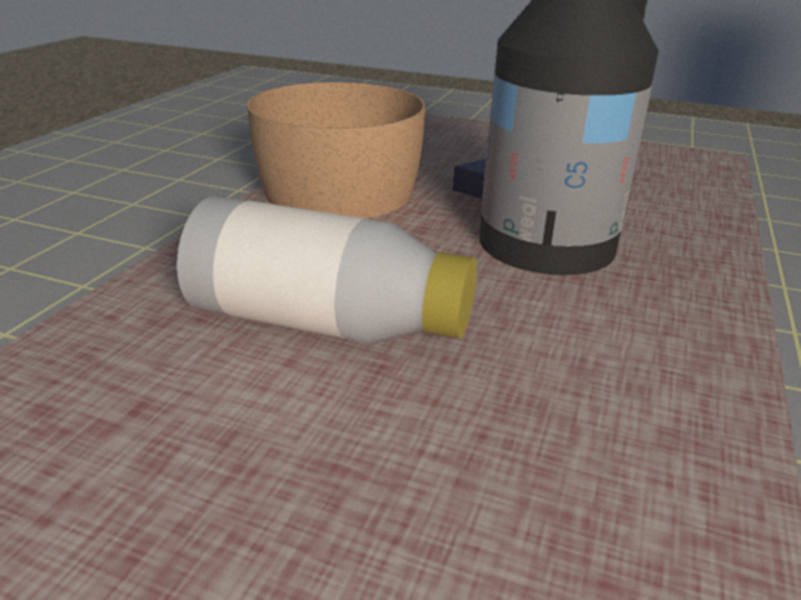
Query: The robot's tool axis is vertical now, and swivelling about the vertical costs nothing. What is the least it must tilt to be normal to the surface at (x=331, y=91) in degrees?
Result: 89°.
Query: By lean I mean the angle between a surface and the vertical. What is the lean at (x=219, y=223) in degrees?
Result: 61°.
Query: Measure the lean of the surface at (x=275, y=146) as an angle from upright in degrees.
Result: 2°.
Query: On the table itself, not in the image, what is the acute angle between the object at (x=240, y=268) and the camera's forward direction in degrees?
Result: 74°.
